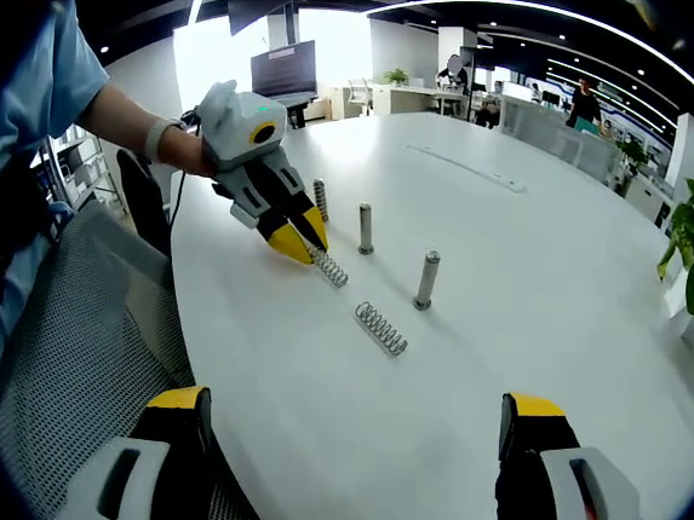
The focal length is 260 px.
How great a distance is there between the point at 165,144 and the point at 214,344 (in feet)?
0.74

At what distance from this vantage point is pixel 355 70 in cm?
379.0

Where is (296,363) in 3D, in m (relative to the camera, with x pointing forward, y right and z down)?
(0.190, -0.041, 0.082)

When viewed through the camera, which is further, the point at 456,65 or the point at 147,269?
the point at 456,65

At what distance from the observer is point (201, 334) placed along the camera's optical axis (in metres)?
0.21

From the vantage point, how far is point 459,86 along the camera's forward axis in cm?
311.0

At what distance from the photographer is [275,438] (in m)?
0.14

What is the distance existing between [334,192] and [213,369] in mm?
314

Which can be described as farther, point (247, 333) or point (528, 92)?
point (528, 92)

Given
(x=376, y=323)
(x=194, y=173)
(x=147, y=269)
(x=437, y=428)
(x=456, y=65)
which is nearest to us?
(x=437, y=428)

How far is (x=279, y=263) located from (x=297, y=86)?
0.90 meters

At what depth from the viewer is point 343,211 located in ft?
1.18

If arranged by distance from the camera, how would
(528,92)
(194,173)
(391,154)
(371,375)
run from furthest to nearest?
(528,92), (391,154), (194,173), (371,375)

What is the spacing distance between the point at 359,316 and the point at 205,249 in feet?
0.76

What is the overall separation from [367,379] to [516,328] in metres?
0.15

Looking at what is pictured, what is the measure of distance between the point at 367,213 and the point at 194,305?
208 millimetres

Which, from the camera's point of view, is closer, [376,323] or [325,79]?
[376,323]

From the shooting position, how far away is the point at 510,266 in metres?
0.26

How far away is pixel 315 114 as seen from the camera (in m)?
4.18

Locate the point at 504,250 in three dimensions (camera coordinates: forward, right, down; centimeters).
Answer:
(28.2, 19.9, -1.4)

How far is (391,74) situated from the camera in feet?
11.14

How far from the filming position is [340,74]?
376.2 centimetres

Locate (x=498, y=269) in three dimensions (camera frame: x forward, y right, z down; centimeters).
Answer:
(25.8, 17.4, 0.9)
